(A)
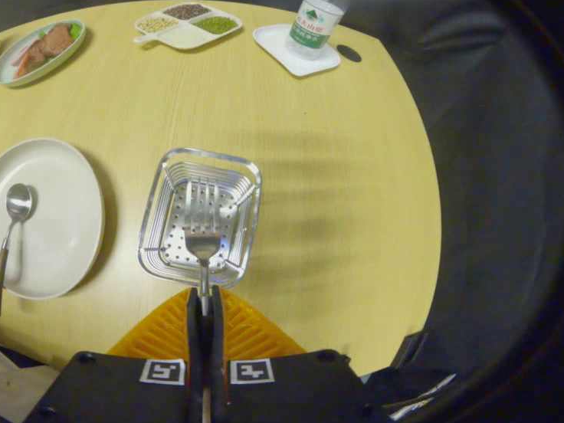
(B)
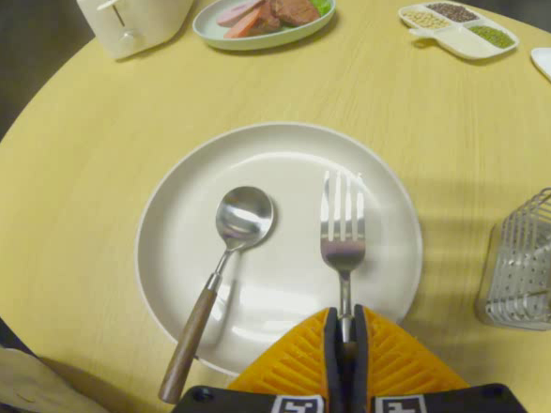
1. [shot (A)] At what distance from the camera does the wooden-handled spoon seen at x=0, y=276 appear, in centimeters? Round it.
Its depth is about 13cm.
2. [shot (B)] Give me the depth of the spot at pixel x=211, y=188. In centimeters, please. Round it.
Approximately 27cm.
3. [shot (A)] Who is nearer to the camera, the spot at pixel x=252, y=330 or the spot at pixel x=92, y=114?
I'd say the spot at pixel x=252, y=330.
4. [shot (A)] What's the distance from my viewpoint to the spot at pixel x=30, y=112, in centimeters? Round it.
Somewhere near 20cm.
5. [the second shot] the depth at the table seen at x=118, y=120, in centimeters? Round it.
About 37cm.
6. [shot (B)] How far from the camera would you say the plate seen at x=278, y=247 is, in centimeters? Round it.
It's roughly 24cm from the lens.
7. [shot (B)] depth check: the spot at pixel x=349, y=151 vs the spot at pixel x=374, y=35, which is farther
The spot at pixel x=374, y=35 is the more distant one.
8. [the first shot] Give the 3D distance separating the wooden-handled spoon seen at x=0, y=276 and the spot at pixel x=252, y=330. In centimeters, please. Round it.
Somewhere around 30cm.
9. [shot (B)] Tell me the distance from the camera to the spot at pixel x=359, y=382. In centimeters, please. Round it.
8cm.
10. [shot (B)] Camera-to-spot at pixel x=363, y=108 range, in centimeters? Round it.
I'd estimate 29cm.
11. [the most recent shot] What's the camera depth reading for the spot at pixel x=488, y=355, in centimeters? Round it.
The depth is 17cm.
